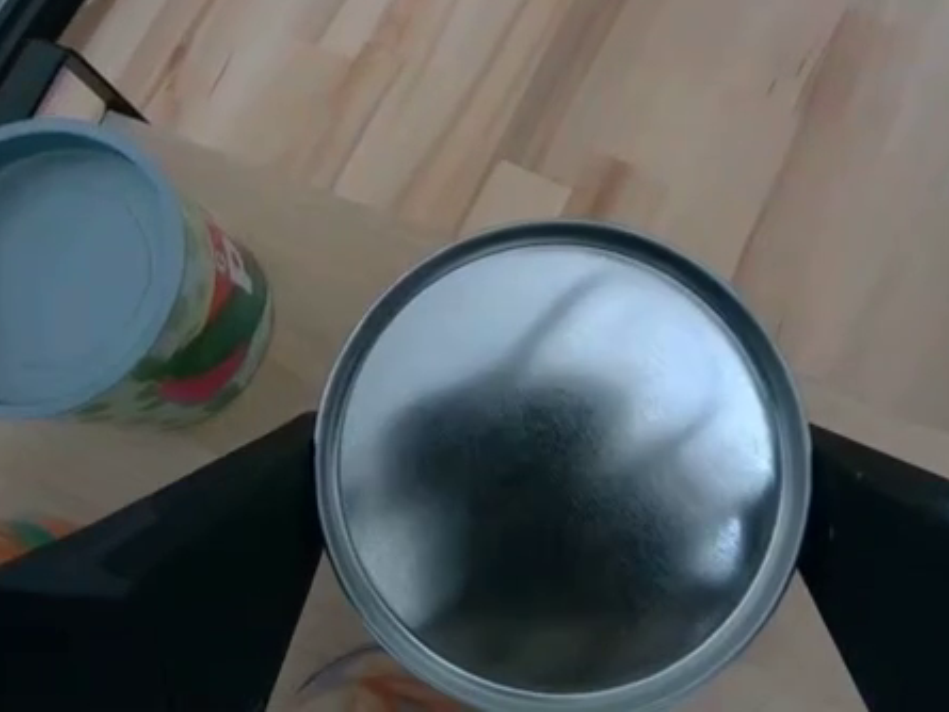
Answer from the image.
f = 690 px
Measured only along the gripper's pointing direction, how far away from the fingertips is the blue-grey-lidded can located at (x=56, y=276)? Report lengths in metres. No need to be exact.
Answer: About 0.04 metres along the axis.
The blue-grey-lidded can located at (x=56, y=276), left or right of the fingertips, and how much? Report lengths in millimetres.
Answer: Approximately 104 millimetres left.
